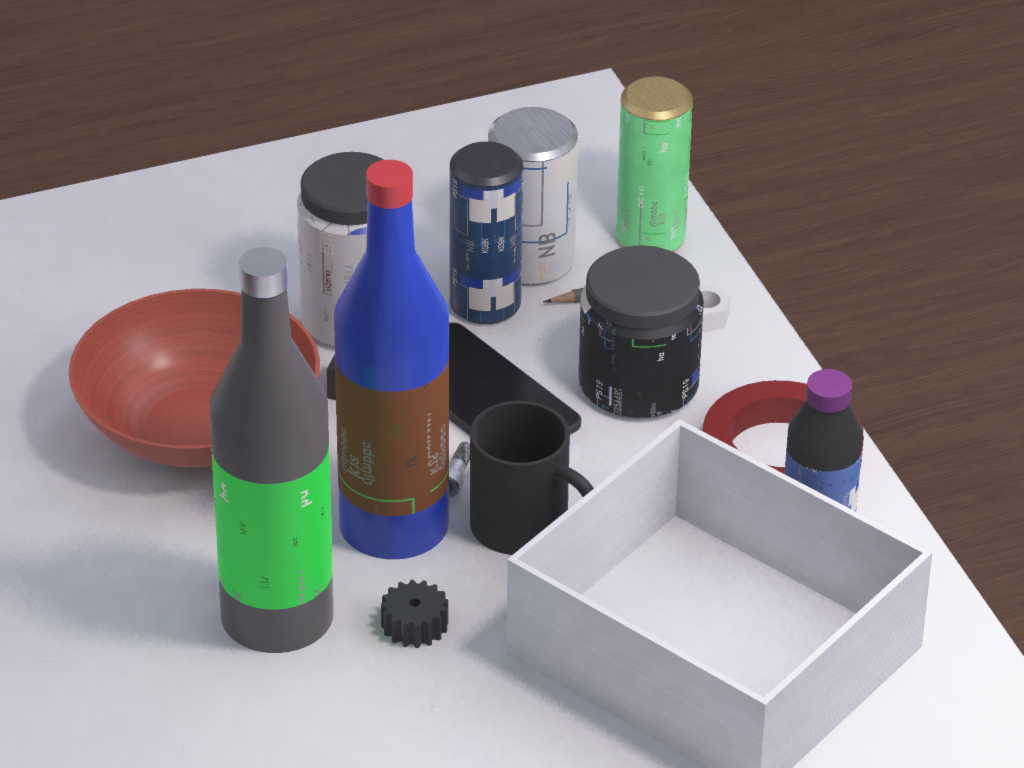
**Judging by depth only, is the point at (x=868, y=55) nearer to the viewer than the can at (x=544, y=188)?**
no

**Estimate depth: the jar at (x=640, y=332). In centimeters, please. Digits only.**
265

**what is distance of the bolt at (x=458, y=467) to the camera
In centimeters, please. Digits only.**
264

**How much distance lies between the bolt at (x=458, y=467) and the bottle at (x=271, y=475), point to point? In centimeters, please. Digits only.**
25

**the depth at the point at (x=681, y=129)? In centimeters, please. Digits only.**
278

**How far do you reckon the can at (x=544, y=188) is from the jar at (x=640, y=332)? In centimeters, please. Digits only.**
17

**Measured from the camera, is the point at (x=214, y=32) farther than the bottle at (x=271, y=475)?**
yes

**If I'm looking through this camera, how far away is the point at (x=565, y=165)? In centimeters, please. Digits only.**
276

